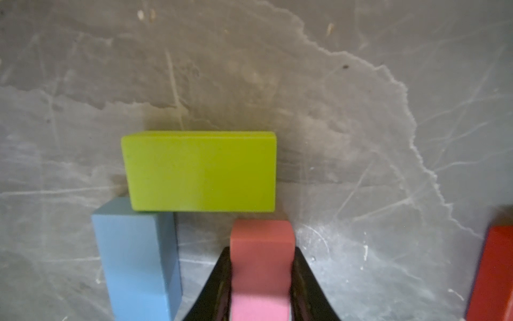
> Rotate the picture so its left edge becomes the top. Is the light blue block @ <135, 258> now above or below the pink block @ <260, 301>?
above
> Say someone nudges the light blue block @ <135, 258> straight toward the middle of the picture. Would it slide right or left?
right
